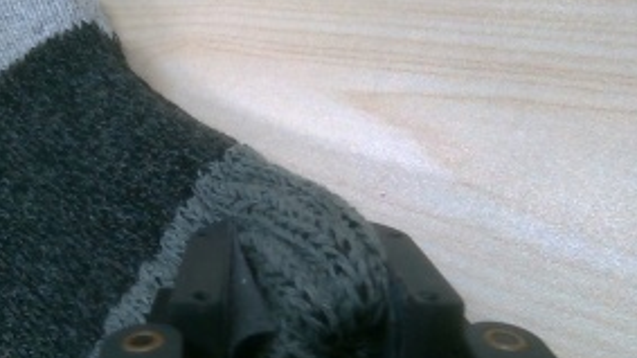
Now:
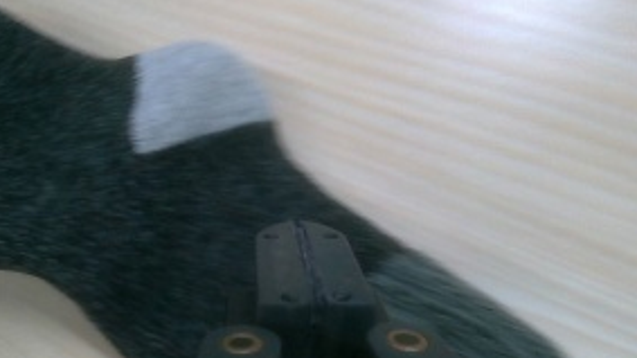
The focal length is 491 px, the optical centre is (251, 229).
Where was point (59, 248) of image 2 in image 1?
moved
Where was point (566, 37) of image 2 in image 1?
out of view
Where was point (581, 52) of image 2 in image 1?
out of view
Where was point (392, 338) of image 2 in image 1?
on the gripper
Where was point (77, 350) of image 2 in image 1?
out of view
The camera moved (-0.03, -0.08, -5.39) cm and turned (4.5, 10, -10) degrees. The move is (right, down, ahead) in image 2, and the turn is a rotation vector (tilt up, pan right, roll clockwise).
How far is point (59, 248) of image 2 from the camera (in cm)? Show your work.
Match in image 1: it moved, so can't triangulate
Estimated depth ~ 17.8 cm
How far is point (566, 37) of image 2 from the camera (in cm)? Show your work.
Match in image 1: out of view, so can't triangulate
Estimated depth ~ 19.2 cm
